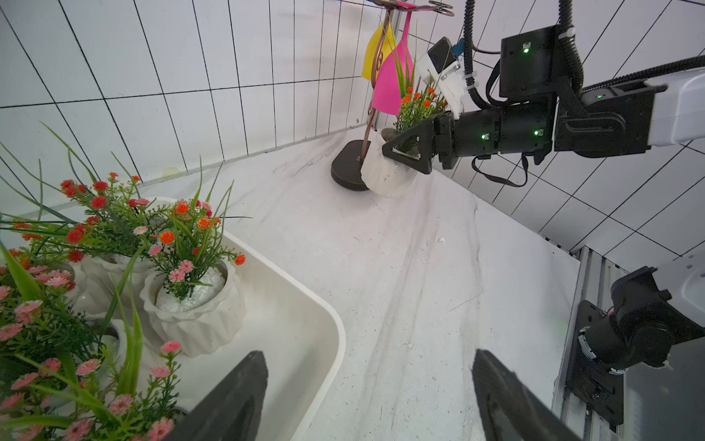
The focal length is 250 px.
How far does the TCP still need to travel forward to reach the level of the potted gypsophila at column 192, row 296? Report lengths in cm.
Approx. 13.5 cm.
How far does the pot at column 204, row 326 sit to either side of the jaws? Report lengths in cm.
16.9 cm left, more or less.
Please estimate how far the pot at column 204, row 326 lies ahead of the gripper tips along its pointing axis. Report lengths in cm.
About 12.3 cm.
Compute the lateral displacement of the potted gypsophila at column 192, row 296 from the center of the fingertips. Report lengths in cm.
For the potted gypsophila at column 192, row 296: 18.1 cm left.
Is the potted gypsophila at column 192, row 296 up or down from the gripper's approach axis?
Move down.
